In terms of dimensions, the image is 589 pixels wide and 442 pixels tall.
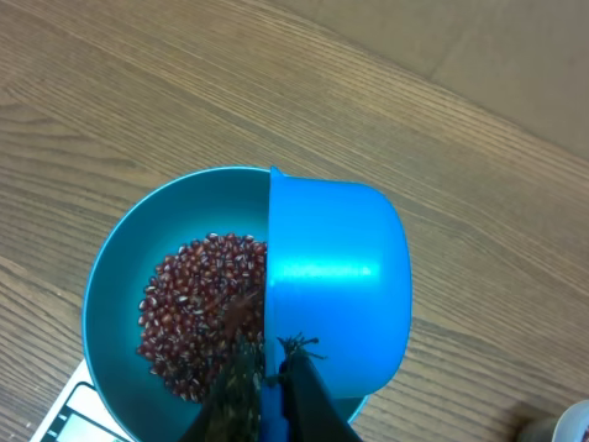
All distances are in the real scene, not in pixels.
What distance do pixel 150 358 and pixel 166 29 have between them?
327 mm

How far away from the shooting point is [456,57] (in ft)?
1.38

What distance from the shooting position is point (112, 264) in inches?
8.79

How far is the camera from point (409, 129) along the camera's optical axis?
0.42m

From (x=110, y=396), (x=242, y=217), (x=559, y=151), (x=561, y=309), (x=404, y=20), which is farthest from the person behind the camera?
(x=559, y=151)

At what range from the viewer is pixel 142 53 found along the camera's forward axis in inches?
15.23

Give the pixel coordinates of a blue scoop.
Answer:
[335,283]

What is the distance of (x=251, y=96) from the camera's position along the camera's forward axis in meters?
0.39

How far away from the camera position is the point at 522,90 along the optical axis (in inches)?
16.61

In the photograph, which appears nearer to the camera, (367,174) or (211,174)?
(211,174)

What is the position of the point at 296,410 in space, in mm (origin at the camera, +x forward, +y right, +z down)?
(62, 0, 30)

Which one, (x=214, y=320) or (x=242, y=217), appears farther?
(x=242, y=217)

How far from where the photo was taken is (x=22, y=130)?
1.087 ft

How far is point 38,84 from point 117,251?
22.8cm

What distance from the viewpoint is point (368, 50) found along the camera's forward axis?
0.45 metres

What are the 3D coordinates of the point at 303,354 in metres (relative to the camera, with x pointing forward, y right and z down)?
(0.083, 0.002, 0.028)

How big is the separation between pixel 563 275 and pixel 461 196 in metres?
0.12

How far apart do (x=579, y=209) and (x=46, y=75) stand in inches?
21.49
